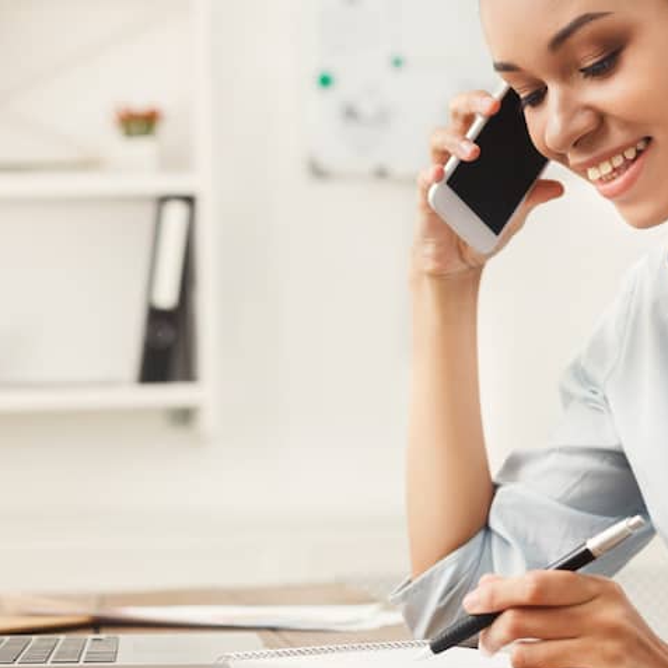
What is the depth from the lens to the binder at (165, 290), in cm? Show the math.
Opposite edges: (166, 195), (165, 383)
True size parallel to the image plane ≈ 31.0 cm
Size in pixels = sqrt((166 - 165)^2 + (383 - 195)^2) = 188 px
Focal length ≈ 1560 px
Distance = focal length * true size / size in pixels = 1560 * 31.0 / 188 = 257.2 cm
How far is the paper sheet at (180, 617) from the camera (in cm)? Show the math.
Opposite edges: (20, 612), (401, 617)
True size parallel to the image plane ≈ 33.5 cm
Size in pixels = sqrt((401 - 20)^2 + (617 - 612)^2) = 381 px
Distance = focal length * true size / size in pixels = 1560 * 33.5 / 381 = 137.2 cm
